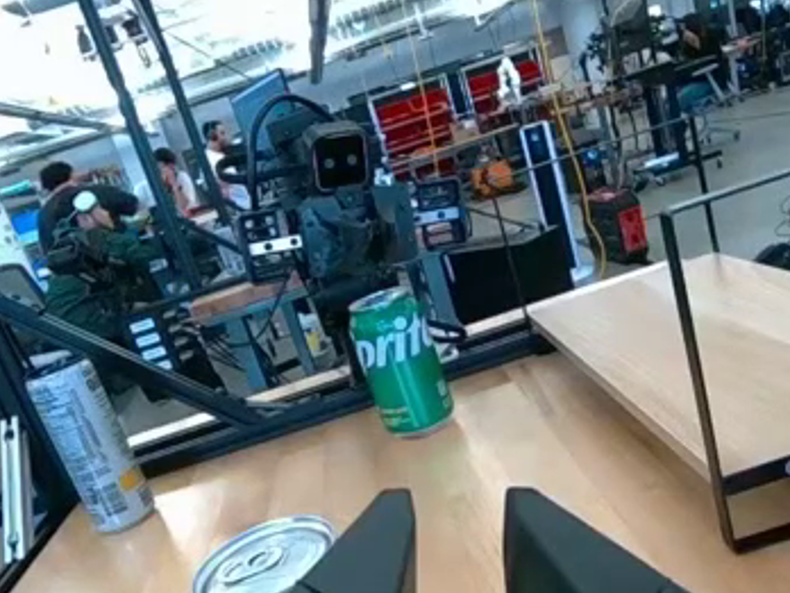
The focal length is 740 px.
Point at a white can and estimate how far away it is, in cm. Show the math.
Pixel: (66, 394)
Edge pixels: (53, 365), (132, 524)
Span in the image = sqrt((132 - 53)^2 + (524 - 365)^2) = 178 px
Physical span ≈ 15.6 cm
Distance = focal length * physical span / span in the image = 740 * 15.6 / 178 = 64.9 cm
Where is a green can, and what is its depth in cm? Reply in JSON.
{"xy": [259, 564], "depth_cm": 25.2}
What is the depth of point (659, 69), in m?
4.24
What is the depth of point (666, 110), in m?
4.34
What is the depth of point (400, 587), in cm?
7.3
